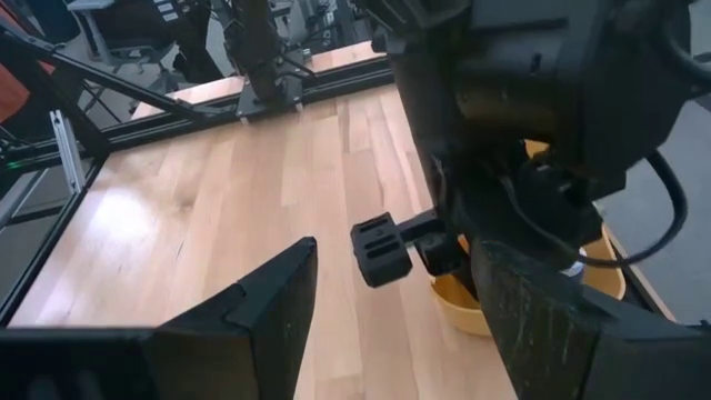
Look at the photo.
[INFO] point (404, 187) z-depth (metres): 0.488
[INFO] real distance point (296, 331) to point (234, 132) (metres): 0.647
[INFO] Euclidean distance point (161, 98) to point (166, 37) (metres): 1.650
